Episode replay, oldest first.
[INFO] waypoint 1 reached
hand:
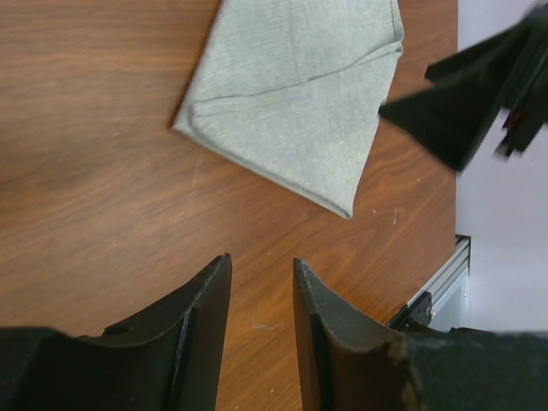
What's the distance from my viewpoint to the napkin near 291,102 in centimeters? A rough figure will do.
32 cm
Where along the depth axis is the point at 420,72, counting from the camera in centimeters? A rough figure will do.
49 cm
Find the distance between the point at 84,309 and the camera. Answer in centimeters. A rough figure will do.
23 cm
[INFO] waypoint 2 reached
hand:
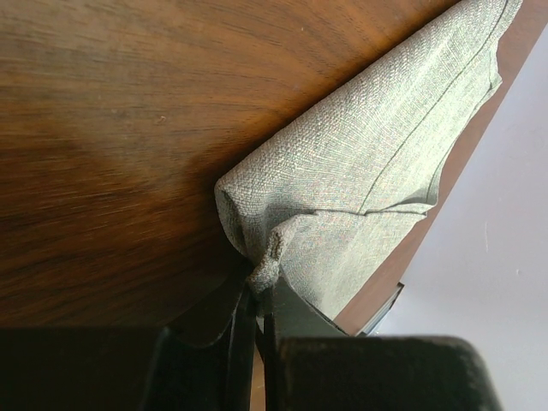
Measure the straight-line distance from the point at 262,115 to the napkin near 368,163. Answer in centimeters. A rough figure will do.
11 cm
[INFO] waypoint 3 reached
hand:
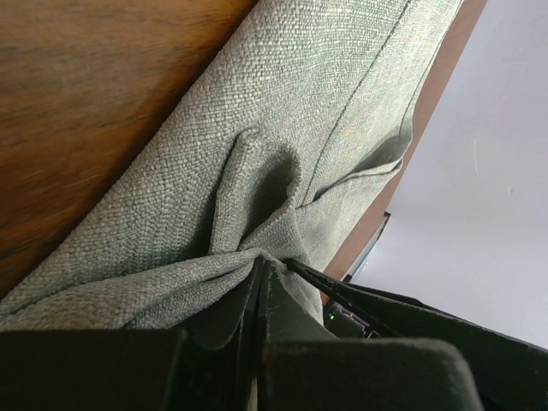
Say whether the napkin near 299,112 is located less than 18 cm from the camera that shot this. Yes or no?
yes
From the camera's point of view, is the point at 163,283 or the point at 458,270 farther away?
the point at 458,270
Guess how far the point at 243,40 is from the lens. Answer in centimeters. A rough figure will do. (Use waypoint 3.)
8 cm
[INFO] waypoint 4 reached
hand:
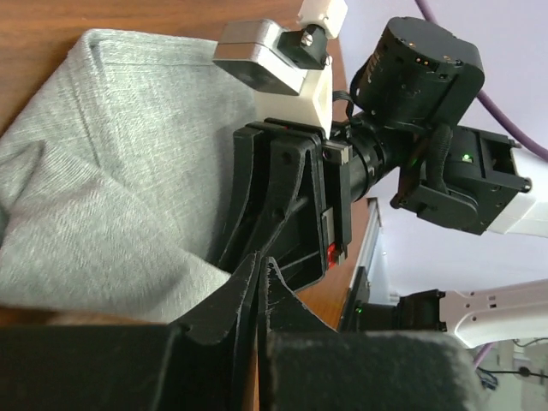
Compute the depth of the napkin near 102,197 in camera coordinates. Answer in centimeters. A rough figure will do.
14 cm
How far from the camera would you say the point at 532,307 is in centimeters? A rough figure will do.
37 cm
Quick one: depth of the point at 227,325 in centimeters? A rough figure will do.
8 cm
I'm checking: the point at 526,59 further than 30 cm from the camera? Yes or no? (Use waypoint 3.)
yes
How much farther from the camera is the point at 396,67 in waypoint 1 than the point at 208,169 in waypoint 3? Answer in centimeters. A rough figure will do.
35 cm
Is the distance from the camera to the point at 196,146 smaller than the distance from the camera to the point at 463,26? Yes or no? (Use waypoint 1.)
yes
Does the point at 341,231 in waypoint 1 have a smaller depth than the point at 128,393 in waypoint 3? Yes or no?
no
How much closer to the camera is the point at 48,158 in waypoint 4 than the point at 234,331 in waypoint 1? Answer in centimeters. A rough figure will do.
20 cm
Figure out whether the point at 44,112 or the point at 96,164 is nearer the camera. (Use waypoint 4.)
the point at 44,112
